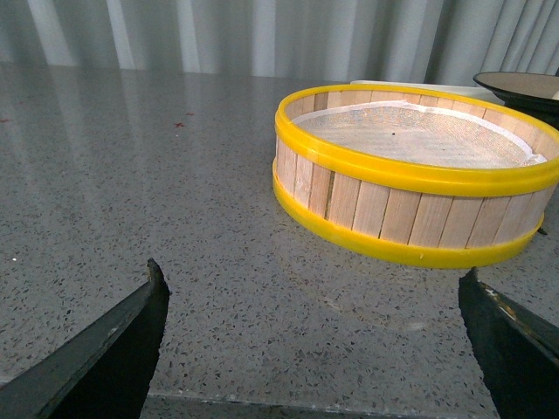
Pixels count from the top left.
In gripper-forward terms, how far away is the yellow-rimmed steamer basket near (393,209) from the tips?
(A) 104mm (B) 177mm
(A)
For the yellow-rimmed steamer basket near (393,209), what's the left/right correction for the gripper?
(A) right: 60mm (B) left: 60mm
(A)
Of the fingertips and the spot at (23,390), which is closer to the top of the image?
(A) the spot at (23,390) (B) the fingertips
(B)
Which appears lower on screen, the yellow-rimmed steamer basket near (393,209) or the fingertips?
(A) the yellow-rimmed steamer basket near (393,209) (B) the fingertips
(B)
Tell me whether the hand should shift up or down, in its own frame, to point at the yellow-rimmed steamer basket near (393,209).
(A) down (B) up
(A)
